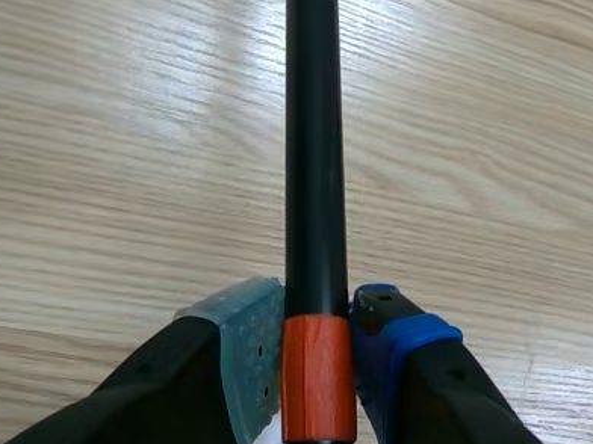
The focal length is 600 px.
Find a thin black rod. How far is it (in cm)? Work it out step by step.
Pixel: (315, 171)
Opposite edges: (286, 120), (341, 120)
Span in the image = 341 - 286 = 55 px
True span ~ 1.1 cm
Distance = focal length * true span / span in the image = 600 * 1.1 / 55 = 12.0 cm
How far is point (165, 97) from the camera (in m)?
0.220
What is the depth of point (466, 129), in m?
0.265
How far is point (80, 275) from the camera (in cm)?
21.1
